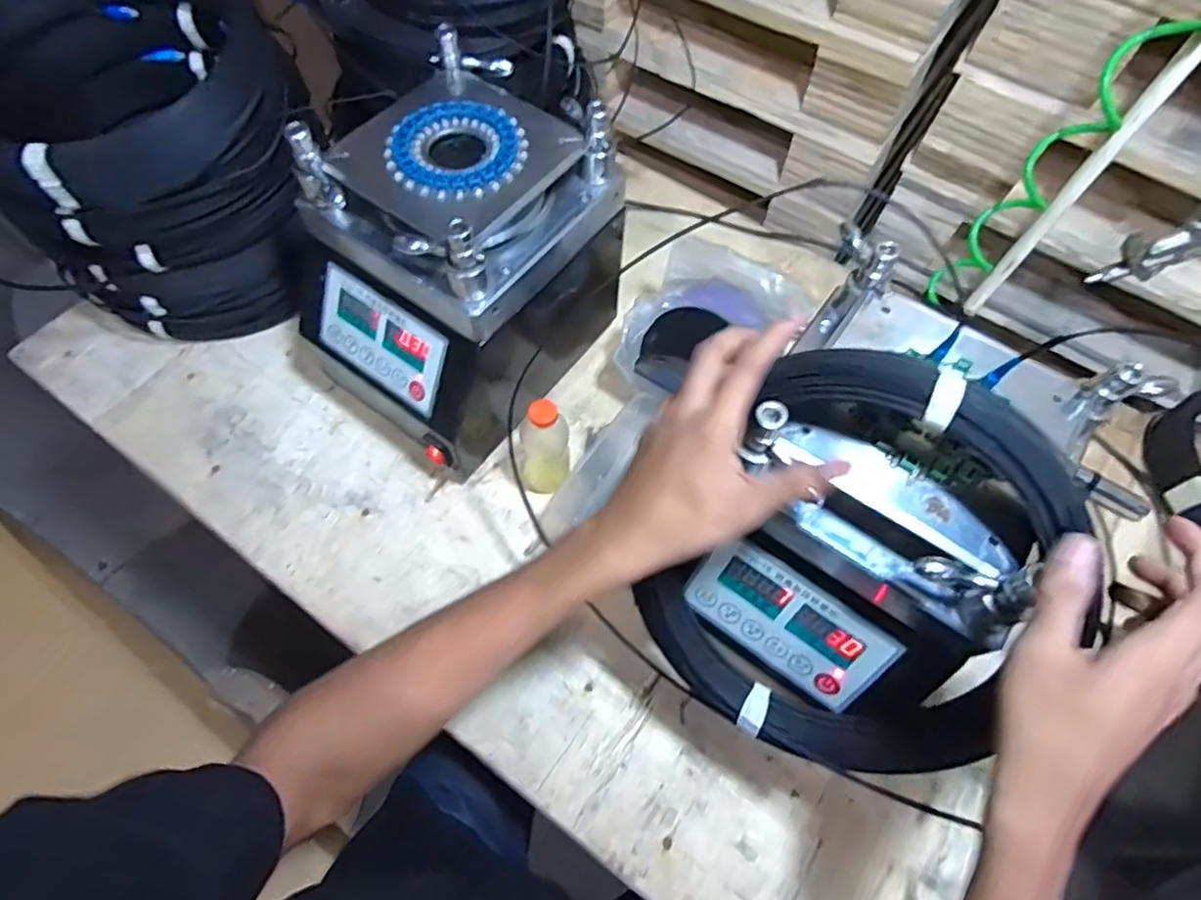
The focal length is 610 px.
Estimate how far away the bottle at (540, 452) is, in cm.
62.9
